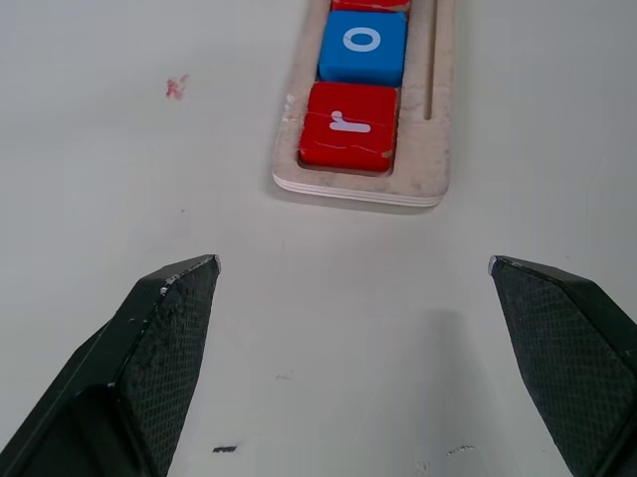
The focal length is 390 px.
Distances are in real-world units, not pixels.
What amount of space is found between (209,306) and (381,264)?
2.16 inches

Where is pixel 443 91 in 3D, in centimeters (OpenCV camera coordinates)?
(4.5, -5.3, 14.0)

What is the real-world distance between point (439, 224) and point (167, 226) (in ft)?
0.296

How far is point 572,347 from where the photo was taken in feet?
0.225

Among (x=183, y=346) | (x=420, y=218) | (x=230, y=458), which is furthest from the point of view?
(x=420, y=218)

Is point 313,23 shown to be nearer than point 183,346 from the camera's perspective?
No

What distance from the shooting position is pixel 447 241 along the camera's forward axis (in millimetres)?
124

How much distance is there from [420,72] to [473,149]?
0.116ft

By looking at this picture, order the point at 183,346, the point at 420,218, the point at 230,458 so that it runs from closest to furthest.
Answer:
the point at 183,346
the point at 230,458
the point at 420,218

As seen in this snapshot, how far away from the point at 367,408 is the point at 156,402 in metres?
0.060

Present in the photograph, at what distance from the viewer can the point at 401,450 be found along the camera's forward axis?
10.1cm

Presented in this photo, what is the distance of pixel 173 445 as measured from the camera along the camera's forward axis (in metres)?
0.072

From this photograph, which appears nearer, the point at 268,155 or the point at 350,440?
the point at 350,440

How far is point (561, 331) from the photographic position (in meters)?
0.072

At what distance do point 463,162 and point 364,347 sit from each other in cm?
7.2

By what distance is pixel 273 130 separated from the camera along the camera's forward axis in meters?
0.145

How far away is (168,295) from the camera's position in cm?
7.1

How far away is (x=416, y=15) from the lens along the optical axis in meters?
0.154

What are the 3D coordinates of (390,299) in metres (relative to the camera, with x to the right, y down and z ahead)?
(0.022, 0.018, 0.118)

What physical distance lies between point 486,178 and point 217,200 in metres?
0.092

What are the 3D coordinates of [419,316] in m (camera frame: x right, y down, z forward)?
(0.030, 0.022, 0.115)

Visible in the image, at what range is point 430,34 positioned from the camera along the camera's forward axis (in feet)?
0.496
